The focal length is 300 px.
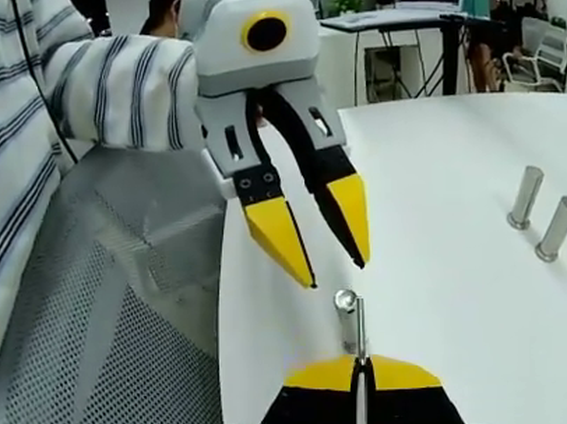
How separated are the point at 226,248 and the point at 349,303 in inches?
7.16

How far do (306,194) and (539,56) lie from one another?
3428 mm

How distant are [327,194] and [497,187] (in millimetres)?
251

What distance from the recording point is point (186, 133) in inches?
9.48

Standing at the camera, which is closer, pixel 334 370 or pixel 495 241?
pixel 334 370

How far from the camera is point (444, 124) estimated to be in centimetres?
40.9

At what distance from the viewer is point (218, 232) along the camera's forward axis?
1.216 feet

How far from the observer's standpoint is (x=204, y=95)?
0.17 meters

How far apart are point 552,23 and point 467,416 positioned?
4.10 m

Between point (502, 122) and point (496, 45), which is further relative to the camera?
point (496, 45)

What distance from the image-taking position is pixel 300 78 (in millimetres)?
183

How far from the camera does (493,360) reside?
0.15 m

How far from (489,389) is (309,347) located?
0.13 m

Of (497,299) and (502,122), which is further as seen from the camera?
(502,122)

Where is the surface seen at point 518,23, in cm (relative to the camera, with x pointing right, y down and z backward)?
(160.6, -147.2, -132.6)

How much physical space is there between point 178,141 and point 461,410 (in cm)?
30.2

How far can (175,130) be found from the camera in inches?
9.57

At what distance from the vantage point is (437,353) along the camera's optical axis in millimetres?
168

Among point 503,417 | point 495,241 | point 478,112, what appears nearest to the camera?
point 503,417

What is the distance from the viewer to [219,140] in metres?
0.16

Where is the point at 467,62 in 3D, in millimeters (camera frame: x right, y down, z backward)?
(1350, -1215, -1770)

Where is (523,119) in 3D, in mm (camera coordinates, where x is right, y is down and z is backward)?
(419, -180, -388)

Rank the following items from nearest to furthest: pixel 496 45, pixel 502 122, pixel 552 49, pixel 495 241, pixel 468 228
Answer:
1. pixel 495 241
2. pixel 468 228
3. pixel 502 122
4. pixel 496 45
5. pixel 552 49
